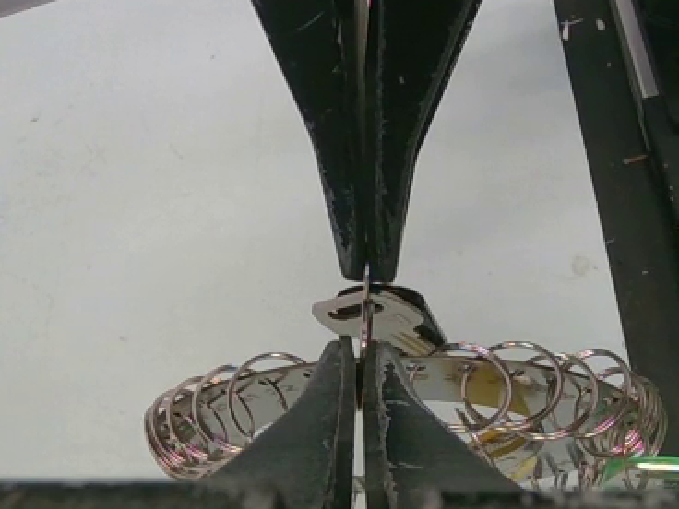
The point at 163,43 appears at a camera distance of 66.4 centimeters.
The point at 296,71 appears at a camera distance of 12.6 centimeters.
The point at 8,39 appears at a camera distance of 75.7 centimeters.
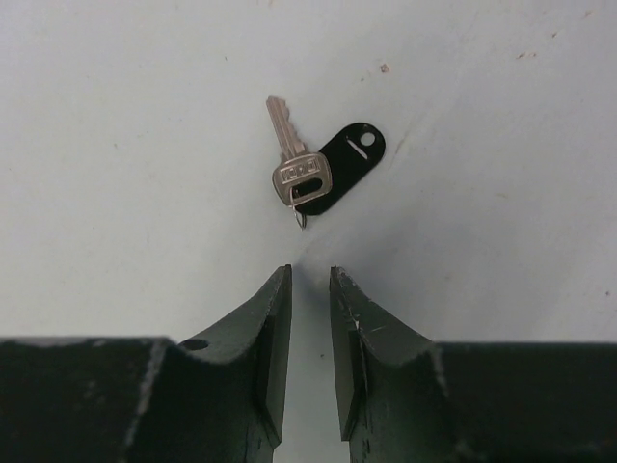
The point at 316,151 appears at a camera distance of 16.4 centimeters.
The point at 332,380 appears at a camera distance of 14.8 centimeters.
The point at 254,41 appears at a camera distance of 17.8 centimeters.
